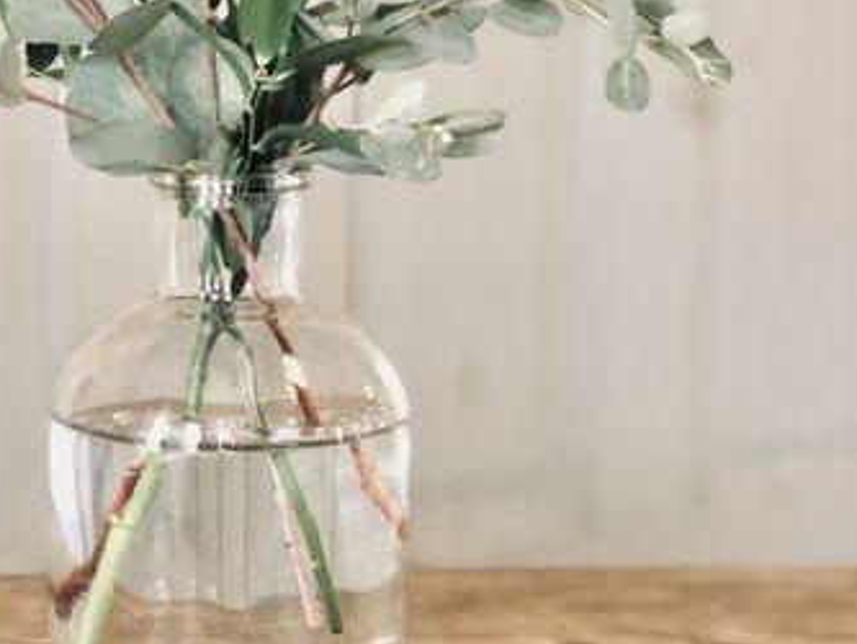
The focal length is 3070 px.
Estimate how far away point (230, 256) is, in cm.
87.0
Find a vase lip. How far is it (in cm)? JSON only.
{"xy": [232, 184], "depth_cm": 85.4}
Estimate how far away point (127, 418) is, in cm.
87.2
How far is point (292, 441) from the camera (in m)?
0.870
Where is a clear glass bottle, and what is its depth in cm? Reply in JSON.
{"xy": [227, 565], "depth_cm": 86.5}
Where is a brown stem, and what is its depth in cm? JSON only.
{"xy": [302, 385], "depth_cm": 87.1}
